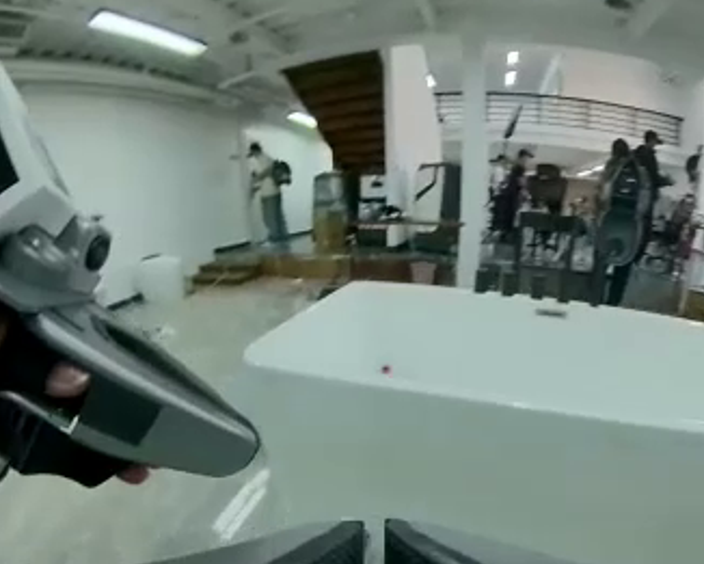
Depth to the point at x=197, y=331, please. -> That's 9.9 feet.
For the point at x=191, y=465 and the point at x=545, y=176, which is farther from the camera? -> The point at x=545, y=176, it's more distant.
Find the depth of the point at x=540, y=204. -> Somewhere near 12.8 feet.
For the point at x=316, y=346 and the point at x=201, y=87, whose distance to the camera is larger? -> That's the point at x=201, y=87.
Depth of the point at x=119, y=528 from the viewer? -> That's 2.6 feet.
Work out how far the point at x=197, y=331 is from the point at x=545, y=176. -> Close to 14.3 feet.
